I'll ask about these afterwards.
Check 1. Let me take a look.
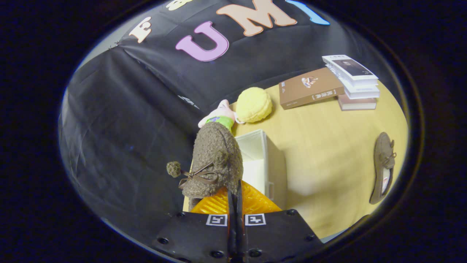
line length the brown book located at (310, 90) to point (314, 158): 283 mm
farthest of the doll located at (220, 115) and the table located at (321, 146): the doll
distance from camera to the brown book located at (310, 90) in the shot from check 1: 355 mm
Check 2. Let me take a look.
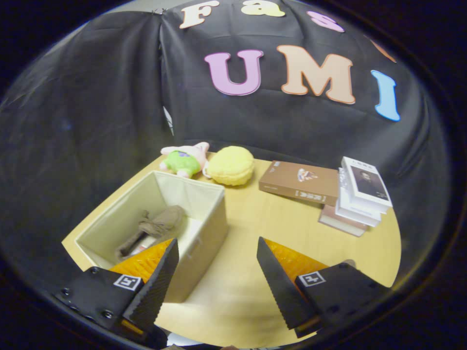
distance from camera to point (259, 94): 680 mm
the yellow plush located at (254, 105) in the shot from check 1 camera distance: 433 mm
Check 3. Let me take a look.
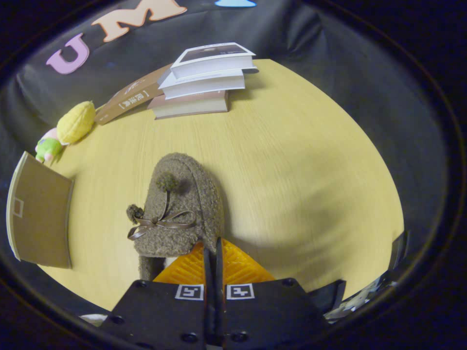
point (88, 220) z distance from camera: 216 mm
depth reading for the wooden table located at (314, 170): 225 mm
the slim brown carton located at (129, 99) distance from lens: 294 mm
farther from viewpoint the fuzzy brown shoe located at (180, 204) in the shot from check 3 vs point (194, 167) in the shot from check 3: point (194, 167) in the shot from check 3
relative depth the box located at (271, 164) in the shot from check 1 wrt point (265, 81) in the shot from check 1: -486 mm
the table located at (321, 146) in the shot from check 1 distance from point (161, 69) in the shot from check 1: 1067 mm
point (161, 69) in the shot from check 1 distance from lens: 626 mm
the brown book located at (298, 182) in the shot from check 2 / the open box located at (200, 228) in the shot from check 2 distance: 370 mm
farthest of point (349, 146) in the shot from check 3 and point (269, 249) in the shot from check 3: point (349, 146) in the shot from check 3
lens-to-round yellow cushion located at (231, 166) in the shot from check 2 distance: 507 mm
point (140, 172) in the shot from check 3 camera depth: 253 mm
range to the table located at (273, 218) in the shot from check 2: 434 mm
